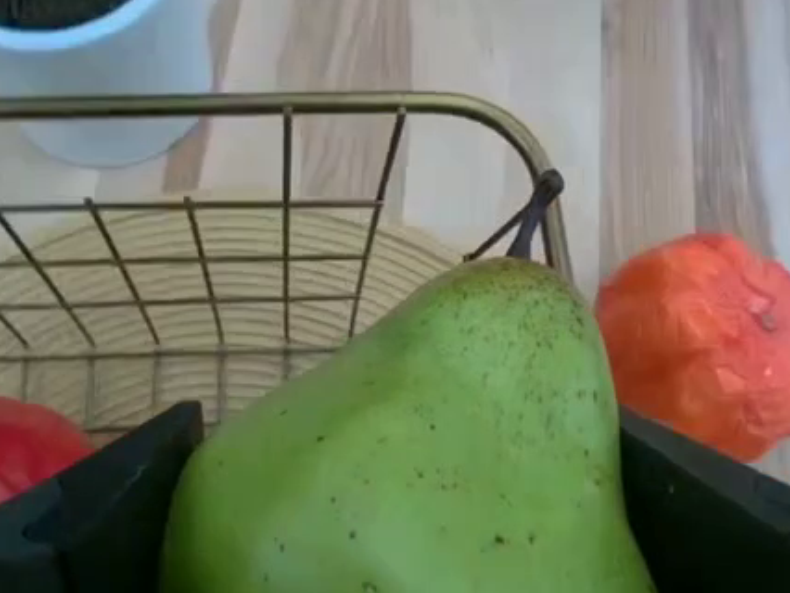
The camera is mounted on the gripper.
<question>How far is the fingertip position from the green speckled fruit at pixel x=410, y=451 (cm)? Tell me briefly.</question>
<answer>About 4.2 centimeters.</answer>
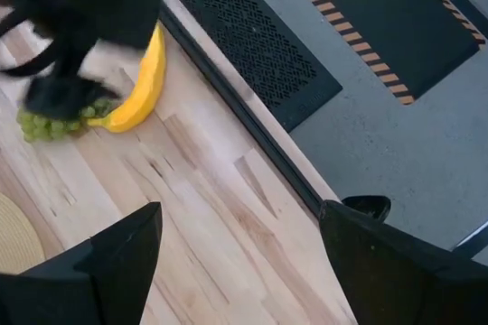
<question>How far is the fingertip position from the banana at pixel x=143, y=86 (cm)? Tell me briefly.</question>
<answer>About 36.9 centimeters.</answer>
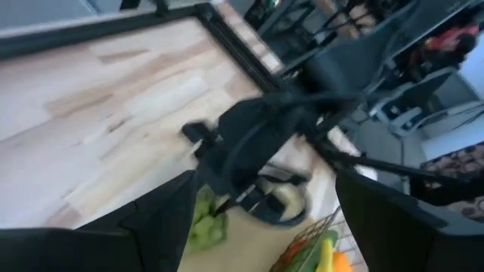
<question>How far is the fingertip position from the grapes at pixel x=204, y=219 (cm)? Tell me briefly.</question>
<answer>About 26.8 centimeters.</answer>
